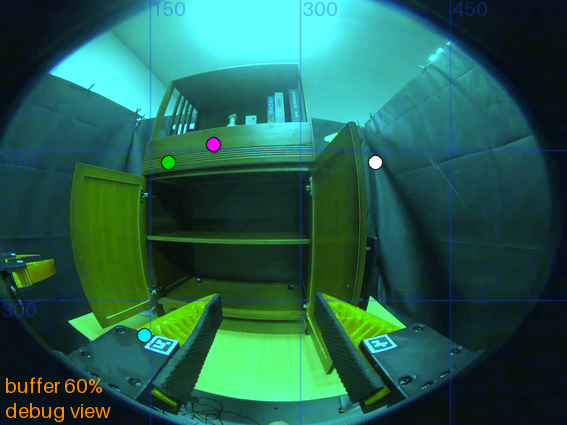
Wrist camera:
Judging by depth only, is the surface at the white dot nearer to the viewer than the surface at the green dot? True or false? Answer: False
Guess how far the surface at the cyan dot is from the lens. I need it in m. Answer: 0.056 m
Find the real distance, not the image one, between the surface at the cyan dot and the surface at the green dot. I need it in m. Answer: 0.616 m
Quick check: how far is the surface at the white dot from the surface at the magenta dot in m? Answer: 1.314 m
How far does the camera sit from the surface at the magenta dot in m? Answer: 0.526 m
